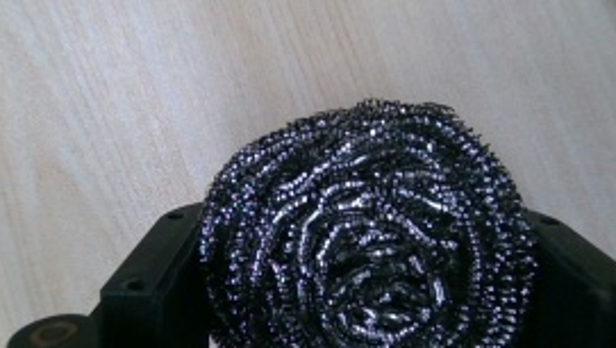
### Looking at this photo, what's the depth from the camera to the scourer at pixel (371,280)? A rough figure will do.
approx. 6 centimetres

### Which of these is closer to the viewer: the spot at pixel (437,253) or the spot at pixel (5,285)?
the spot at pixel (437,253)

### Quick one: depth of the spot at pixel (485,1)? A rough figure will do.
approx. 13 centimetres

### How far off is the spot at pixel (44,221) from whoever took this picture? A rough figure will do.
approx. 14 centimetres

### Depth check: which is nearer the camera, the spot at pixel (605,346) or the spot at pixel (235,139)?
the spot at pixel (605,346)

